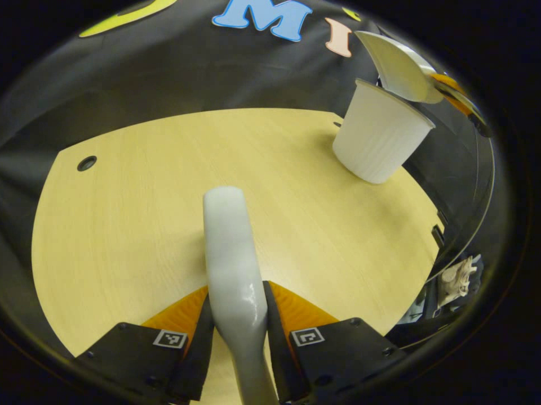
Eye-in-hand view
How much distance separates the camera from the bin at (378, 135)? roughly 363 millimeters
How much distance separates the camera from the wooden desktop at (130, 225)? roughly 228 millimeters
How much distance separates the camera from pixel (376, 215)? roughly 403 millimeters
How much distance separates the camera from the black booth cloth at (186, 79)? roughly 365 millimeters
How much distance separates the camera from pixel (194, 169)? roughly 347 millimeters
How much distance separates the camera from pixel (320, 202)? roughly 375 millimeters
